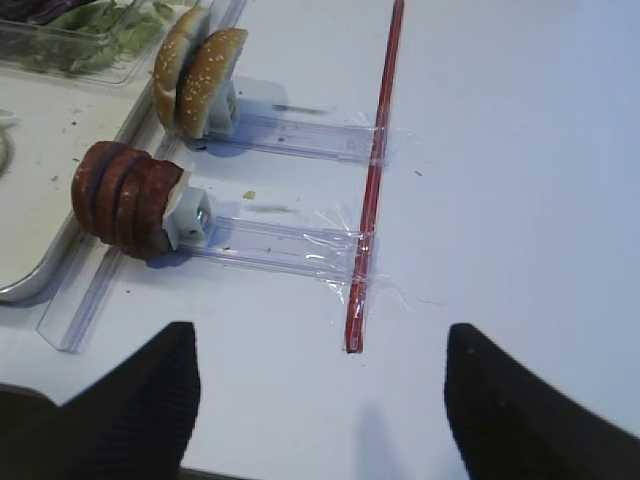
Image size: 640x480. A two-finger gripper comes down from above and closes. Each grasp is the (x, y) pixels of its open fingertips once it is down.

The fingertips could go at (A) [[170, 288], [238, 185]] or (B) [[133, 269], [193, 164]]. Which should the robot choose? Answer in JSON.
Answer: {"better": "B", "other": "slips"}

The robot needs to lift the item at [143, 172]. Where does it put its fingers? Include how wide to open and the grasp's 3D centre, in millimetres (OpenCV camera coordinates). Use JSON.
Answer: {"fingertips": [[68, 230], [212, 180]], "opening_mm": 90, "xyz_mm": [-112, -13, 308]}

